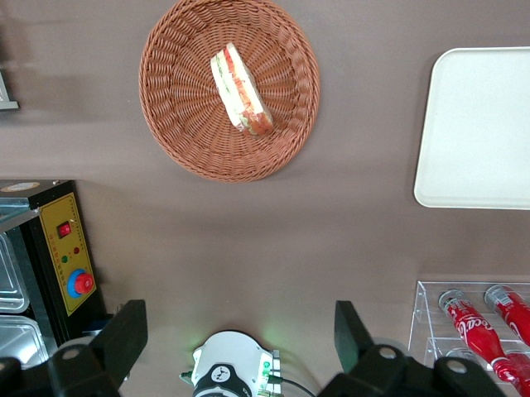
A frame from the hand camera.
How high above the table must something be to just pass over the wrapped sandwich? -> Its top is 12.1cm up.
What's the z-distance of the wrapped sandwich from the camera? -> I'd say 47.3cm.
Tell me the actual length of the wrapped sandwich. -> around 14.7cm
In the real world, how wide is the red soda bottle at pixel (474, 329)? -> I'd say 5.0cm.
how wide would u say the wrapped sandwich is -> I'd say 5.4cm.
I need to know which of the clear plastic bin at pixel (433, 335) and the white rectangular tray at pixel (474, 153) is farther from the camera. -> The clear plastic bin is more distant.
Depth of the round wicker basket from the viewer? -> Roughly 57.0cm.
